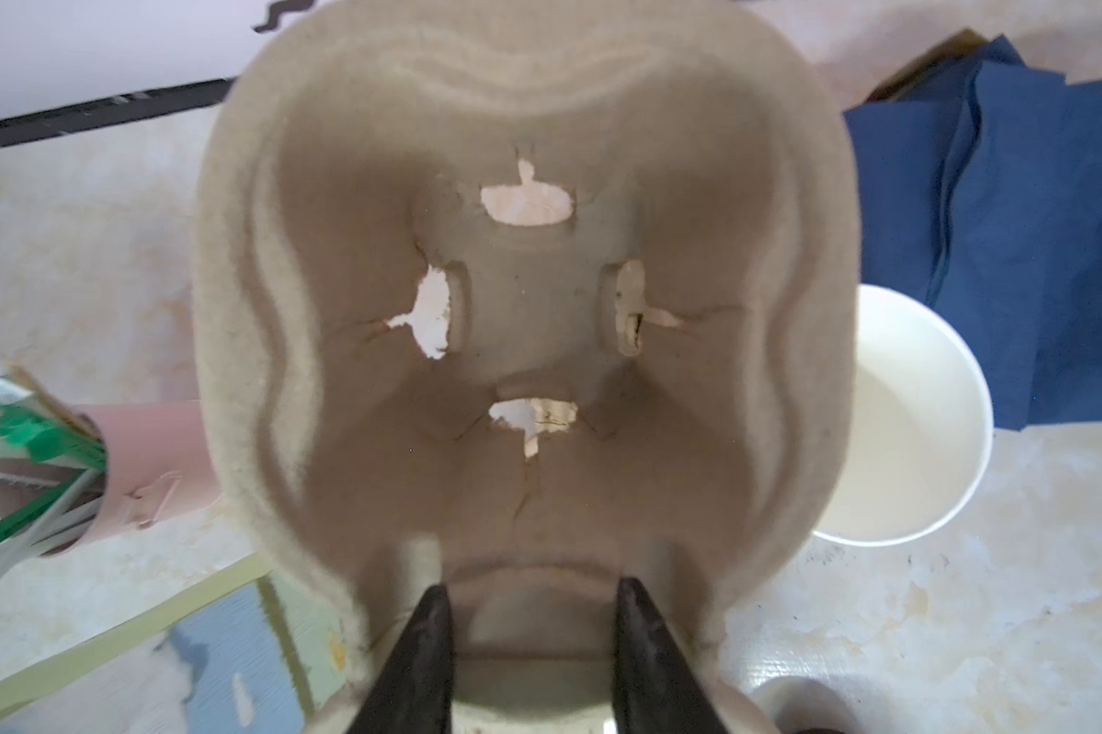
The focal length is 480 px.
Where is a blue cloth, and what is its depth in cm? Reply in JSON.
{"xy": [1041, 194], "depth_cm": 28.8}
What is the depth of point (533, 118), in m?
0.085
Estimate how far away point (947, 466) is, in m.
0.172
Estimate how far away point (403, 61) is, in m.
0.076
